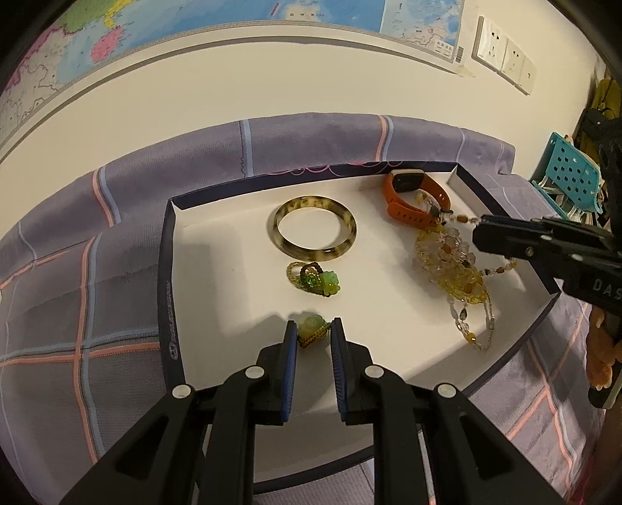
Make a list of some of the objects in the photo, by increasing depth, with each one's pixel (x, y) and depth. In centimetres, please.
beaded necklace: [447, 260], 15.7 cm
orange fitness band: [397, 181], 20.4 cm

